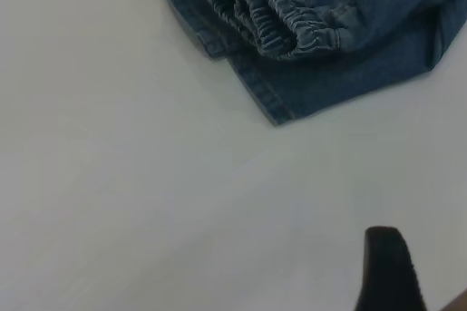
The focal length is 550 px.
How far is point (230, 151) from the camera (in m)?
0.50
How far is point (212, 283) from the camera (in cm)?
43.8
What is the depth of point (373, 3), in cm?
51.7
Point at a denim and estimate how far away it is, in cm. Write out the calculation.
Location: (325, 13)
Edges: (181, 22), (464, 22)
Apparent size = 464 - 181 = 283 px
Physical size ≈ 28.0 cm
Depth = focal length × physical size / apparent size = 550 × 28.0 / 283 = 54.4 cm
